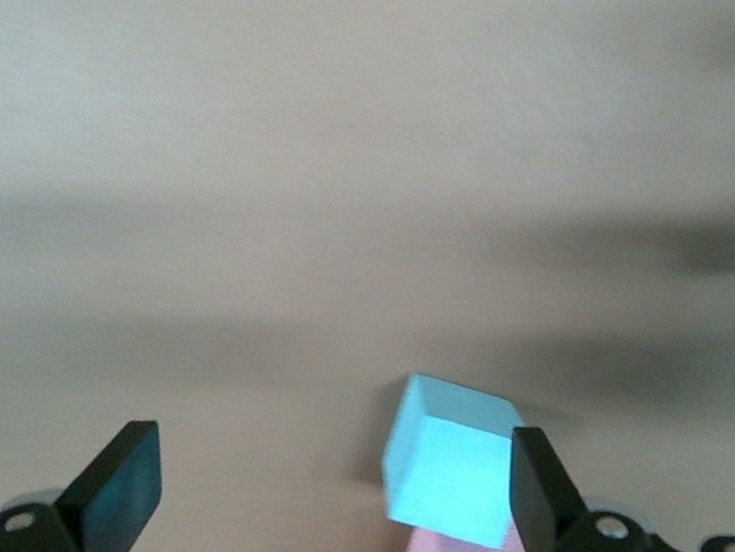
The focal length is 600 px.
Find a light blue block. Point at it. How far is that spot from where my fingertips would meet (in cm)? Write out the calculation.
Where the fingertips would meet: at (336, 456), depth ≈ 16.4 cm
Light blue block: at (454, 463), depth ≈ 28.4 cm
Ahead = object depth − fingertip depth = 28.4 − 16.4 = 12.0 cm
Right of the fingertips ≈ 4.9 cm
Down from the fingertips ≈ 4.9 cm
Straight-line distance = √(ahead² + right² + down²) = √(12.0² + 4.9² + 4.9²) = 13.9 cm
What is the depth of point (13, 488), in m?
0.35
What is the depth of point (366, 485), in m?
0.36
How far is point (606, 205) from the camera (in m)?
0.34
